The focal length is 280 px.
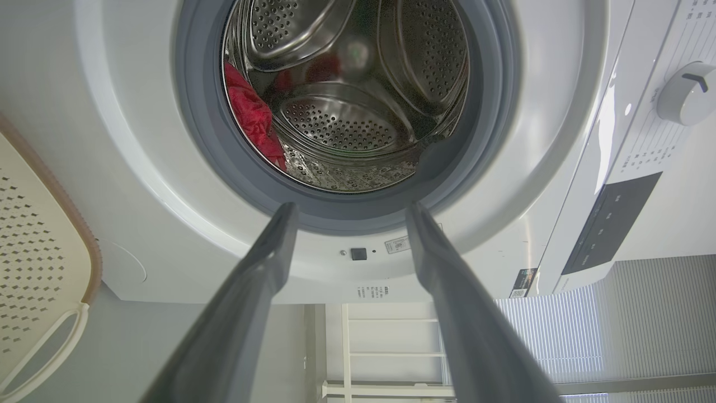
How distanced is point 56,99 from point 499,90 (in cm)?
45.8

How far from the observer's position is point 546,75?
0.25m

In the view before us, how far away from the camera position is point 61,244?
0.33m

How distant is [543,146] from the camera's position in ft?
0.94

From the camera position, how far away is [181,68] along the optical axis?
27.1 cm

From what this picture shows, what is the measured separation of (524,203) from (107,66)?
472 mm

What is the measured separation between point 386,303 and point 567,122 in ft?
1.05

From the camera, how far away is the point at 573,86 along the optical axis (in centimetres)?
25.2

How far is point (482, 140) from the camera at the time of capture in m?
0.29

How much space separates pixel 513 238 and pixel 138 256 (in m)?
0.53

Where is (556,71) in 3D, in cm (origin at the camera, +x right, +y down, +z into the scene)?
(18.5, -11.4, 24.8)

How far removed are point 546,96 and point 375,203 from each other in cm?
23.5

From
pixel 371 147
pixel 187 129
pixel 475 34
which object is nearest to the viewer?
pixel 475 34

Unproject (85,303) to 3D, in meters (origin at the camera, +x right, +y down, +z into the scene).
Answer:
(-0.341, 0.138, 0.328)

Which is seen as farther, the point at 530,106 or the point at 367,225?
the point at 367,225

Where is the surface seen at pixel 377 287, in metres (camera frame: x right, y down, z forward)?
(0.030, 0.139, 0.405)

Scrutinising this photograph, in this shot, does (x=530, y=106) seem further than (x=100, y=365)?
No

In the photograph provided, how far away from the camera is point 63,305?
32.2 centimetres

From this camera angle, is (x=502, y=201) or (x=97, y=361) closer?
(x=502, y=201)

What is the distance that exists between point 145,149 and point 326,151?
46.4 cm

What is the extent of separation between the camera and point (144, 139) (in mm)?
313

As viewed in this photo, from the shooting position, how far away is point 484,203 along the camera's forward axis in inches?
12.81

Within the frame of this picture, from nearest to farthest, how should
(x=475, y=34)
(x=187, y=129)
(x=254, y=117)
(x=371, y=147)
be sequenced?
(x=475, y=34) < (x=187, y=129) < (x=254, y=117) < (x=371, y=147)
